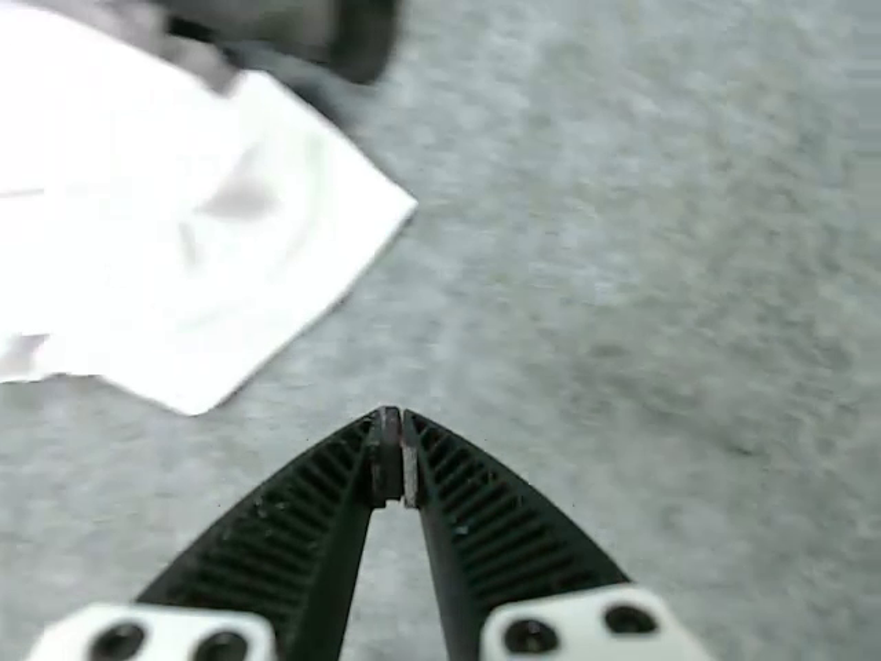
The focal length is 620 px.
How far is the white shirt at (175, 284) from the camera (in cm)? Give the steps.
True size ~ 10.1 cm
Endpoints: (155, 401), (210, 89)
Size in the image = sqrt((210 - 155)**2 + (401 - 89)**2) = 317 px
Depth = focal length * true size / size in the image = 620 * 10.1 / 317 = 19.8 cm
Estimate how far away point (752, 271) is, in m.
0.196
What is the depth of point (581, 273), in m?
0.197
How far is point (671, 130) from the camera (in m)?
0.197
